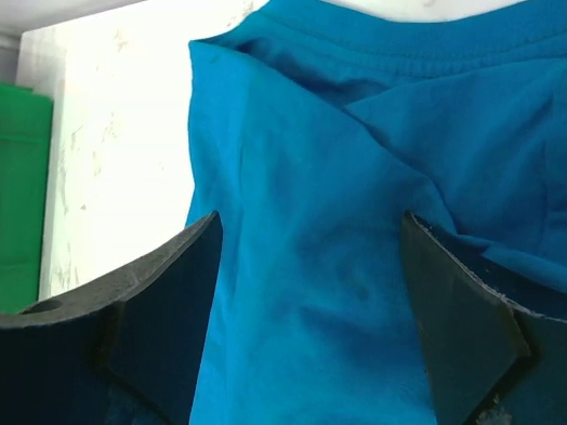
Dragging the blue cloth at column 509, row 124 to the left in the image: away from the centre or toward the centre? toward the centre
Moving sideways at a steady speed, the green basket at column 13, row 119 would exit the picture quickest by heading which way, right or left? left
